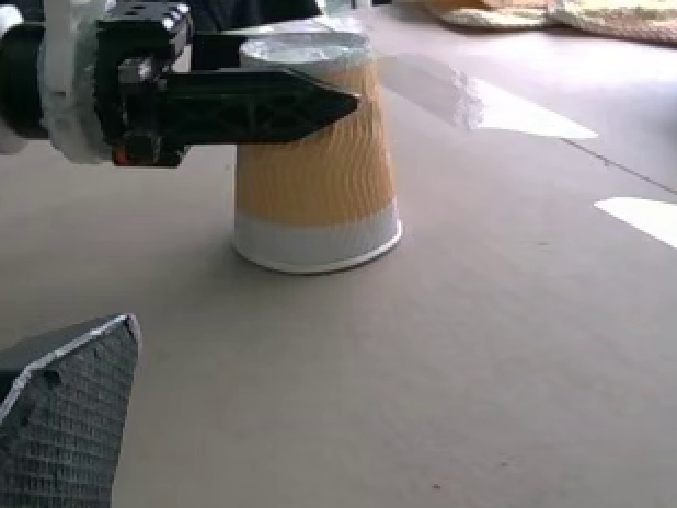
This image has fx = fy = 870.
The surface at (64, 342) — depth?
(a) 86 millimeters
(b) 39 millimeters
Answer: a
How far off is the surface at (90, 84) from whoever took this picture?
(a) 180 millimeters
(b) 328 millimeters
(c) 99 millimeters
(d) 54 millimeters
Answer: b
Give the 3D distance separating the surface at (373, 206) and the surface at (209, 106).
(a) 79 millimeters
(b) 374 millimeters
(c) 172 millimeters
Answer: a
In terms of distance to the camera, which is greater: the surface at (373, 206) or the surface at (474, 471)?
(a) the surface at (373, 206)
(b) the surface at (474, 471)
Answer: a
I want to know how far the surface at (474, 471) is from the surface at (632, 487).
(a) 43 millimeters
(b) 84 millimeters
Answer: a
I'd like the distance from the camera to the surface at (261, 176).
(a) 760 millimeters
(b) 350 millimeters
Answer: b
what is distance between the surface at (64, 342) and the surface at (90, 84)
(a) 456 millimeters
(b) 149 millimeters
(c) 261 millimeters
Answer: c
The surface at (209, 106) or the surface at (632, 487), farther from camera?
(a) the surface at (209, 106)
(b) the surface at (632, 487)
Answer: a
